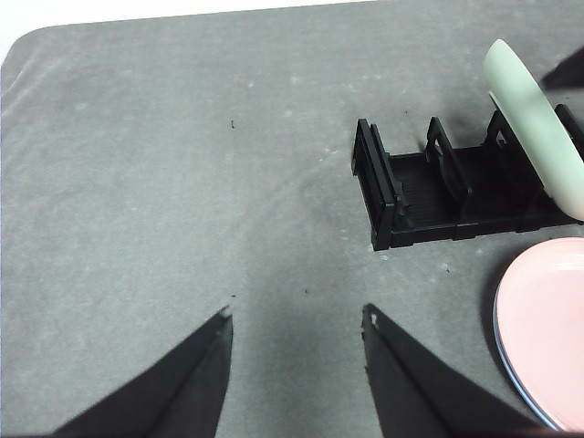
To reach the black rack at <443, 192> from the image centre, should the gripper move towards or away from the image's left edge?
a. away from
b. towards
a. away from
With the least rotation, the arm should get the black rack at <443, 192> off the edge of the image. Should the camera yaw right or left?
a. left
b. right
a. left
